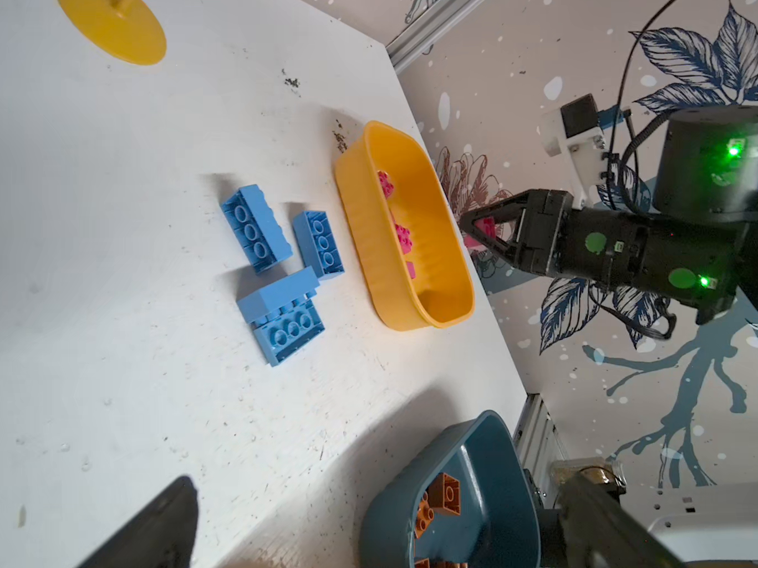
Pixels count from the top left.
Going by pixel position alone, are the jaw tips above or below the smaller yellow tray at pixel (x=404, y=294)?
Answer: below
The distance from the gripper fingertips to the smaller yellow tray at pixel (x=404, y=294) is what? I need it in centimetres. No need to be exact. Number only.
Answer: 31
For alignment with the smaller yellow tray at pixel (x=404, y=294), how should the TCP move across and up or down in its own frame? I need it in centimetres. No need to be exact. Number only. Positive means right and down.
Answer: (3, 11)
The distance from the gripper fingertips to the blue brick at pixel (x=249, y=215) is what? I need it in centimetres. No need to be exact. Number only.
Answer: 26
